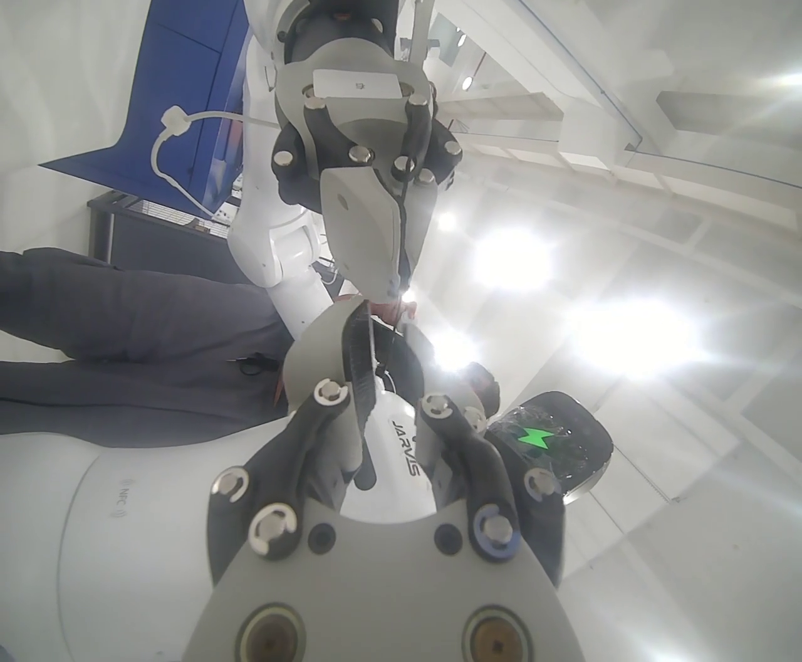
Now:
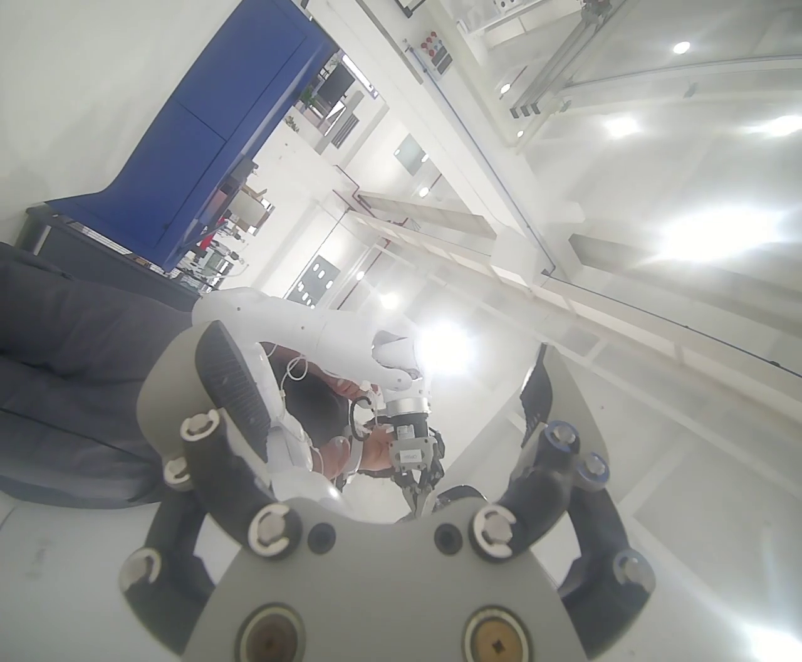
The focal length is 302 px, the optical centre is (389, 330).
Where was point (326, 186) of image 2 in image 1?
hidden
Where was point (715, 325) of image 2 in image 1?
out of view
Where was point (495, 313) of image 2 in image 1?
[570, 210]
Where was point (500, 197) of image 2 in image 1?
[563, 63]
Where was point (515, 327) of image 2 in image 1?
[597, 222]
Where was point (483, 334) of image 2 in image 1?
[557, 237]
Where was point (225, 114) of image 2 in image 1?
[211, 20]
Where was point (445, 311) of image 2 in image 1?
[510, 219]
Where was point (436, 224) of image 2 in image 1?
[487, 118]
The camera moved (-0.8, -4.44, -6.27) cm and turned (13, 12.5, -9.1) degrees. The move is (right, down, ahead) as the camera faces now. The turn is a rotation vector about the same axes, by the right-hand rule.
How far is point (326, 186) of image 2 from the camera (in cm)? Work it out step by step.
Match in image 1: hidden, so can't triangulate
Depth ≈ 750.1 cm
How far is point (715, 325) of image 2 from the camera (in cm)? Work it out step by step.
Match in image 1: out of view, so can't triangulate
Depth ≈ 352.6 cm
